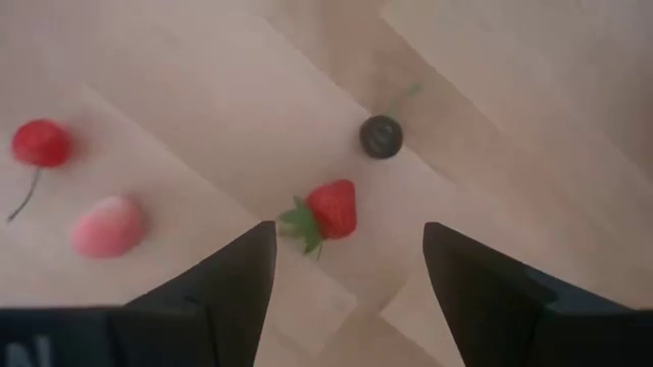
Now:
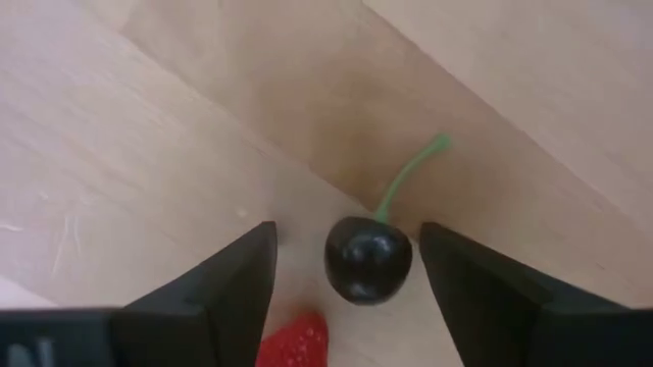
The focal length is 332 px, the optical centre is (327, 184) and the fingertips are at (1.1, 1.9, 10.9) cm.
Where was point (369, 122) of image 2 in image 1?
[383, 75]
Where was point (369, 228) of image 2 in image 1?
[382, 122]
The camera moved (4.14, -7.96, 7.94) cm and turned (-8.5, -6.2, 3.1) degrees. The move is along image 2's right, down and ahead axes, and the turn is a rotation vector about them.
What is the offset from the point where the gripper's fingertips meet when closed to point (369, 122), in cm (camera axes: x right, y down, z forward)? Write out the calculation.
Match in image 1: (383, 75)
Lens distortion: small
With the camera's turn undone = (383, 75) rotated by (8.5, 6.2, -3.1) degrees = (418, 9)
Parallax in y = 9 - 122 = -113 px
Pixels from centre = 9 - 184 = -175 px
Depth = (focal length * move down - pixels from centre * move ahead) / parallax = (332 * (-7.96) - (-175) * 7.94) / (-113) = (-2642.72 - (-1389.5)) / (-113) = -1253.22 / (-113) = 11.1 cm
Right of the camera = (x - centre x) * depth / focal length = (369 - 327) * 11.1 / 332 = 1.4 cm
Down from the camera = (y - centre y) * depth / focal length = (122 - 184) * 11.1 / 332 = -2.1 cm
From the fingertips = (right, down, depth) - fingertips = (1.4, -2.1, 11.1) - (1.1, 1.9, 10.9) = (0.3, -4.0, 0.2) cm
Is that point where the fingertips would close? no
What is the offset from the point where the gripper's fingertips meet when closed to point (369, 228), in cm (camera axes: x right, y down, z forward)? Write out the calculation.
Match in image 1: (382, 122)
Lens distortion: small
With the camera's turn undone = (382, 122) rotated by (8.5, 6.2, -3.1) degrees = (418, 63)
Parallax in y = 63 - 228 = -165 px
Pixels from centre = 63 - 184 = -121 px
Depth = (focal length * move down - pixels from centre * move ahead) / parallax = (332 * (-7.96) - (-121) * 7.94) / (-165) = (-2642.72 - (-960.74)) / (-165) = -1681.98 / (-165) = 10.2 cm
Right of the camera = (x - centre x) * depth / focal length = (369 - 327) * 10.2 / 332 = 1.3 cm
Down from the camera = (y - centre y) * depth / focal length = (228 - 184) * 10.2 / 332 = 1.4 cm
From the fingertips = (right, down, depth) - fingertips = (1.3, 1.4, 10.2) - (1.1, 1.9, 10.9) = (0.2, -0.5, -0.7) cm
Is that point where the fingertips would close? yes
